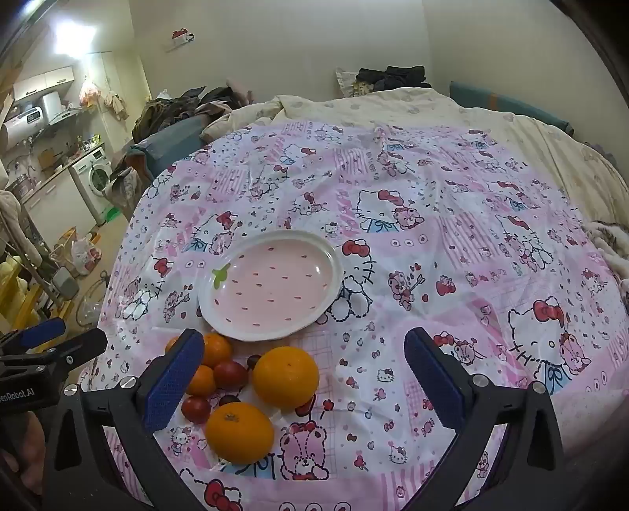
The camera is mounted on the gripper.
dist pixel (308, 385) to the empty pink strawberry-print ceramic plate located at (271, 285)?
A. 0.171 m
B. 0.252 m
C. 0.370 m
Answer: A
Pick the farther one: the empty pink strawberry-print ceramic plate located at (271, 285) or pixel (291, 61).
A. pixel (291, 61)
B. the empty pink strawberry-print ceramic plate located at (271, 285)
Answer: A
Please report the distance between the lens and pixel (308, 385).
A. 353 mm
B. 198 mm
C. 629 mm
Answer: B
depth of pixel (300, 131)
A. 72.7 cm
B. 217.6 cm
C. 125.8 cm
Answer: A
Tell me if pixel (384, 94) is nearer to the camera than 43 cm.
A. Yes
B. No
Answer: B
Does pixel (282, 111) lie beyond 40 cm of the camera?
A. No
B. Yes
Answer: B
